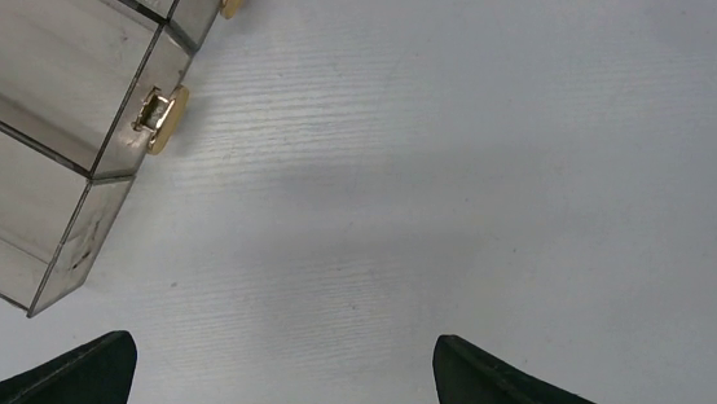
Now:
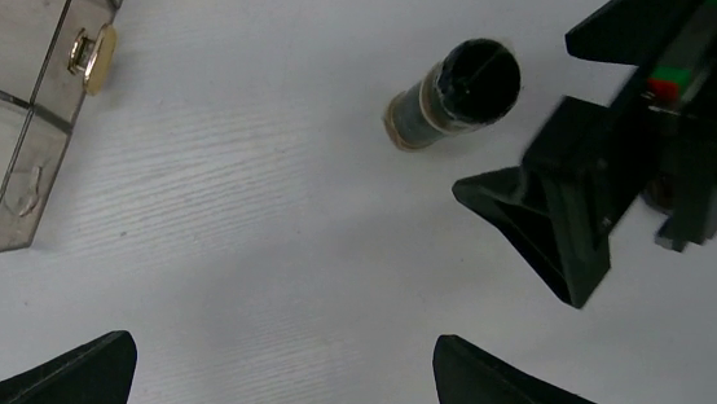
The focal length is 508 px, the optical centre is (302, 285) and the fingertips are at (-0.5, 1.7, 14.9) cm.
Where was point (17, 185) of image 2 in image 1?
[70, 248]
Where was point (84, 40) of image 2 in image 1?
[155, 99]
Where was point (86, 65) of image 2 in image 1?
[152, 126]
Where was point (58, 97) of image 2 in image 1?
[121, 157]
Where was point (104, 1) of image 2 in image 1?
[181, 52]
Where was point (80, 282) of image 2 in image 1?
[127, 326]
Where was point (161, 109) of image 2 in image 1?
[227, 163]
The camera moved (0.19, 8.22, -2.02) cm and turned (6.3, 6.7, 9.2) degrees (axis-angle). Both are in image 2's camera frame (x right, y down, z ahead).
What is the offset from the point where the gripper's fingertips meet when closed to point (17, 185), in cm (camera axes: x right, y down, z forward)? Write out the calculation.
In image 1: (70, 248)
Lens distortion: small
Corrected for the turn = (70, 248) rotated by (-6.3, -6.7, -9.2) degrees = (-5, 348)
Disparity in y = 348 − 185 = 163 px
Pixels from centre = 348 − 285 = 63 px
Depth = (focal length × move down − pixels from centre × move ahead) / disparity = (508 × 8.22 − 63 × (-2.02)) / 163 = (4175.76 − (-127.26)) / 163 = 4303.02 / 163 = 26.4 cm
Right of the camera ≈ -15.0 cm
Down from the camera ≈ -5.3 cm
Offset = (right, down, depth) − fingertips = (-15.0, -5.3, 26.4) − (-0.5, 1.7, 14.9) = (-14.5, -7.0, 11.5) cm
Between the fingers? no
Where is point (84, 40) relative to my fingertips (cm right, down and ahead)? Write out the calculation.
In image 1: (155, 99)
Lens distortion: small
Corrected for the turn = (155, 99) rotated by (-6.3, -6.7, -9.2) degrees = (70, 184)
Disparity in y = 184 − 40 = 144 px
Pixels from centre = 184 − 285 = -101 px
Depth = (focal length × move down − pixels from centre × move ahead) / disparity = (508 × 8.22 − (-101) × (-2.02)) / 144 = (4175.76 − 204.02) / 144 = 3971.74 / 144 = 27.6 cm
Right of the camera ≈ -12.0 cm
Down from the camera ≈ -13.5 cm
Offset = (right, down, depth) − fingertips = (-12.0, -13.5, 27.6) − (-0.5, 1.7, 14.9) = (-11.5, -15.2, 12.7) cm
Between the fingers? no
